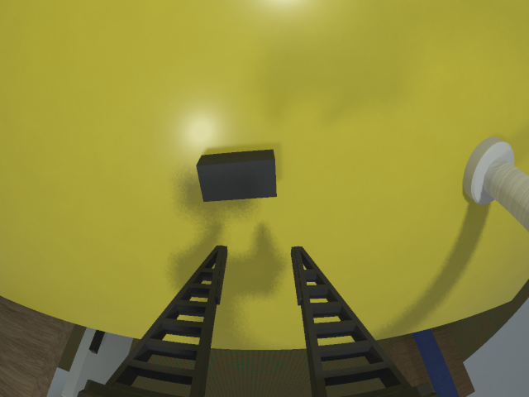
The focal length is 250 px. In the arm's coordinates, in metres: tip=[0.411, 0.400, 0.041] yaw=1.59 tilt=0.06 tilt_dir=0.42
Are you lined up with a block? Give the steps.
Block: at (237, 175)
Going straight down, the gripper lands at: (257, 169)
Error right in the image ≈ -0.017 m
Error up in the image ≈ -0.006 m
Image right, in the arm's axes = (cos(yaw), sin(yaw)) = (cos(1.59), sin(1.59)) = (-0.019, 1.000)
Image up, in the arm's axes = (-sin(yaw), cos(yaw)) = (-1.000, -0.019)
Move = error right × image right + error up × image up = -0.017 × (-0.019, 1.000) + (-0.006) × (-1.000, -0.019) = (0.006, -0.017) m
New position = tip + move = (0.411, 0.400) + (0.006, -0.017) = (0.417, 0.383) m
Distance to move = √(0.006² + (-0.017)²) = 0.018 m
Lined up (within 0.02 m)? 0.018 < 0.02, so yes
